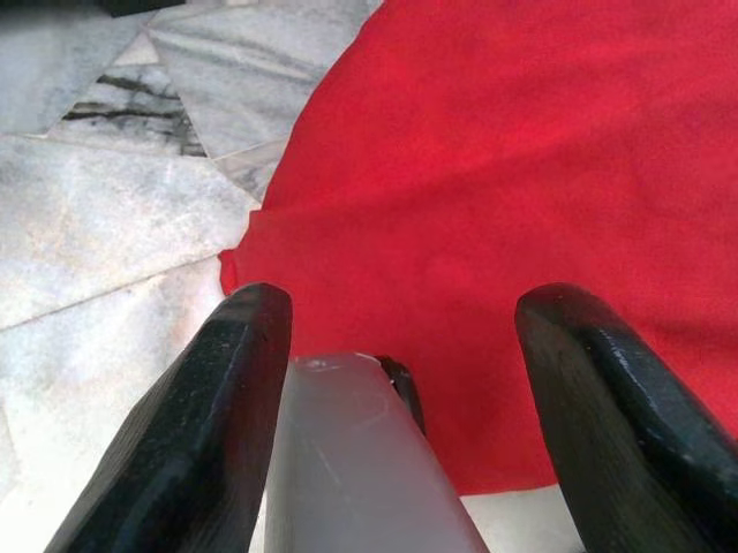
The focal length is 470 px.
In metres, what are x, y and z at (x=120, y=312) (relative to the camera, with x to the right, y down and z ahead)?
(-0.287, 0.038, 0.532)

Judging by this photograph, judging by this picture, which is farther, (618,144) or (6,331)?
(6,331)

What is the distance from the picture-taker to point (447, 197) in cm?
28.6

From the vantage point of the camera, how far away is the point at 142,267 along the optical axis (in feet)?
1.83

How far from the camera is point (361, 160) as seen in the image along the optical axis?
32.9cm

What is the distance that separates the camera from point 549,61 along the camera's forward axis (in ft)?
0.79

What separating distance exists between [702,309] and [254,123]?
59.6 cm

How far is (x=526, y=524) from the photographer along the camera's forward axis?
484mm

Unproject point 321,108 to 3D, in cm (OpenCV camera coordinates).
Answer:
(-3.8, -13.0, 35.4)

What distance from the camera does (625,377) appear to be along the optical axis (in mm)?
63

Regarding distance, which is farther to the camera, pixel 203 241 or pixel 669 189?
pixel 203 241

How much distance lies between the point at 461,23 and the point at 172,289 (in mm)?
432

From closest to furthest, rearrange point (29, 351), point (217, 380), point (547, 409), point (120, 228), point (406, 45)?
point (217, 380)
point (547, 409)
point (406, 45)
point (29, 351)
point (120, 228)

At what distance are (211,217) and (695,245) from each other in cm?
52.3

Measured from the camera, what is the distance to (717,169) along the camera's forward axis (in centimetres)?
20.6

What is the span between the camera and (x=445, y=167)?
0.28 m

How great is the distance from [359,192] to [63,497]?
0.41 meters

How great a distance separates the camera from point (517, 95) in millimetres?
249

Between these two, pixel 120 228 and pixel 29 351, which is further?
pixel 120 228

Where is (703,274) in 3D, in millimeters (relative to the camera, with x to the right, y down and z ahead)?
(153, -2, 213)

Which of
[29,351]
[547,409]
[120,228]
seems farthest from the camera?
[120,228]

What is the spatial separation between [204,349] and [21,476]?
0.53 meters

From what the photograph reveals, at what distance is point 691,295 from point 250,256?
1.232 ft
